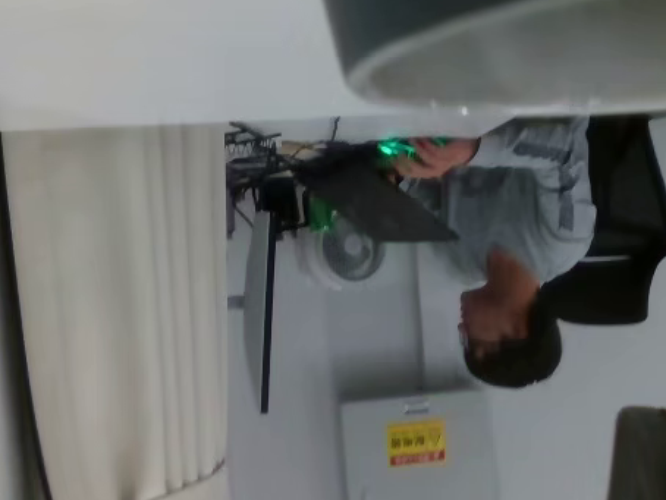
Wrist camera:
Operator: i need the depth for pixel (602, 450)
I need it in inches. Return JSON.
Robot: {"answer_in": 143.3}
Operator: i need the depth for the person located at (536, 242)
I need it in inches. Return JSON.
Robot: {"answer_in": 88.5}
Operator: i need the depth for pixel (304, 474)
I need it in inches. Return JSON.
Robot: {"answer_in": 144.6}
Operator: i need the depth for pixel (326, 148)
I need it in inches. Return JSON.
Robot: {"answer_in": 72.2}
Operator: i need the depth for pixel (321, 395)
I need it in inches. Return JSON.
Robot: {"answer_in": 144.0}
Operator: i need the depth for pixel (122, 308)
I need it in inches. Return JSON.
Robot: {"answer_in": 31.3}
